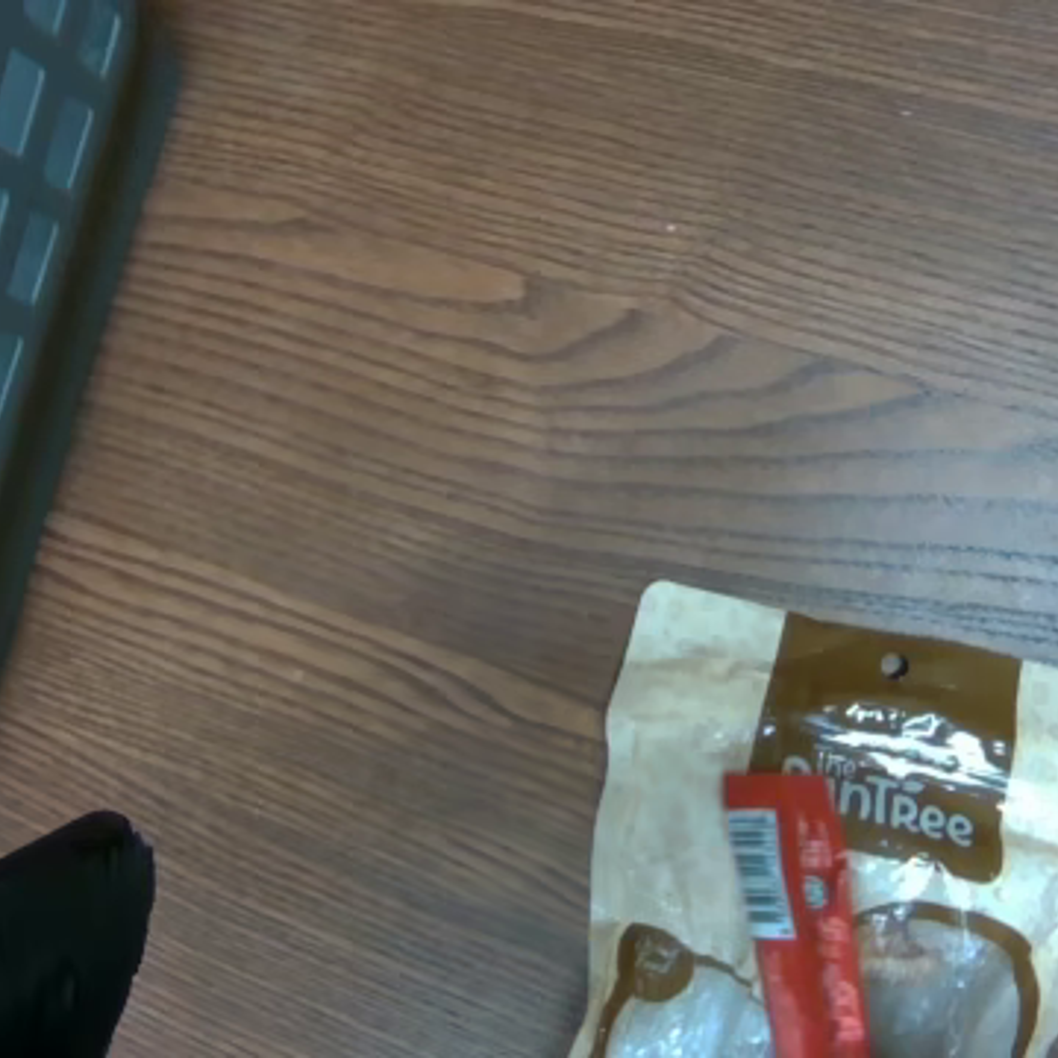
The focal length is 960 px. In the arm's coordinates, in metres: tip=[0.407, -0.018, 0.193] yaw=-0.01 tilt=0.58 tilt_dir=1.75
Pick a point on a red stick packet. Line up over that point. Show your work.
Red stick packet: at (783, 818)
Where the gripper would land: (717, 718)
Offset right in the picture: about 0.019 m
Offset up in the picture: about -0.027 m
Picture right, in the arm's axes = (cos(yaw), sin(yaw)) = (cos(-0.01), sin(-0.01)) = (1.000, -0.010)
Picture up, in the arm's axes = (-sin(yaw), cos(yaw)) = (0.010, 1.000)
Move = offset right * picture right + offset up * picture up = 0.019 * (1.000, -0.010) + (-0.027) * (0.010, 1.000) = (0.019, -0.027) m
New position = tip + move = (0.407, -0.018) + (0.019, -0.027) = (0.426, -0.045) m
Length of the move = sqrt(0.019^2 + (-0.027)^2) = 0.033 m
Already lined up (within 0.02 m)? 0.033 >= 0.02, so no
